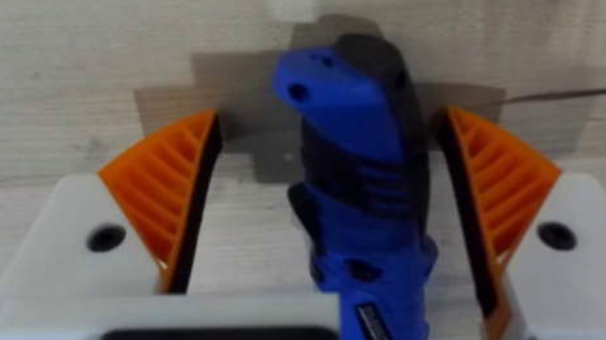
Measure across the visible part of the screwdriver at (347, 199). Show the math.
Actual span: about 5.6 cm
Edges: (292, 206), (429, 189)
Span in pixels = sqrt((429 - 292)^2 + (206 - 189)^2) = 138 px
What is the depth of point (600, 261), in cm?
11.5
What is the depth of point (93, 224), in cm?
12.7
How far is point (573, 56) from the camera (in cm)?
18.4
